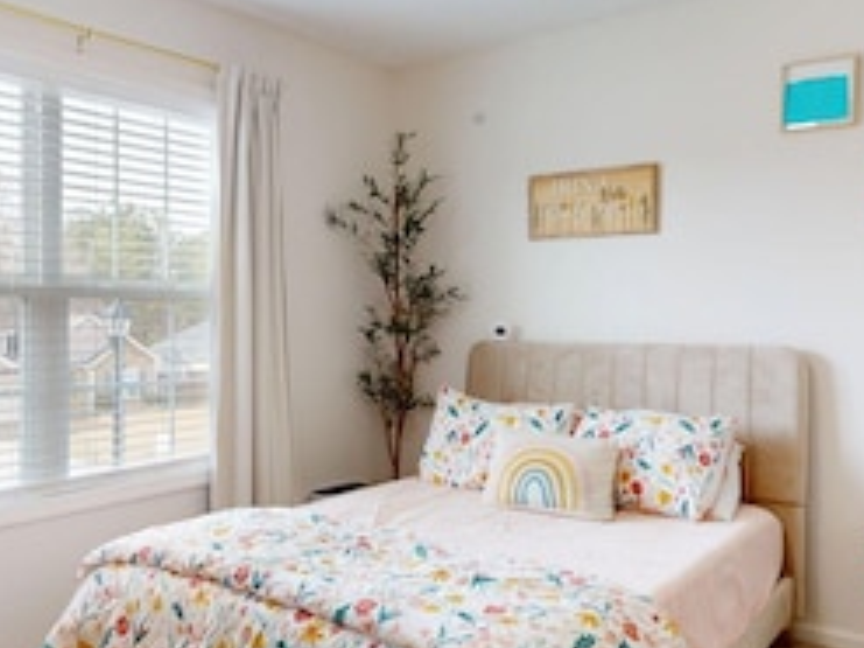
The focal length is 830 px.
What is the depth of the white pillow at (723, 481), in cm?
300.2
